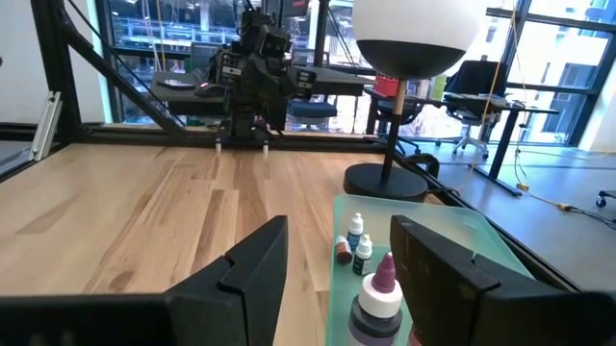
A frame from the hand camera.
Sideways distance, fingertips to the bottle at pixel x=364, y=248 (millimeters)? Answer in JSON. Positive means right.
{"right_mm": 46}

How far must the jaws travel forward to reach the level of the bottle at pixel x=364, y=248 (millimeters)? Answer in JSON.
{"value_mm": 205}

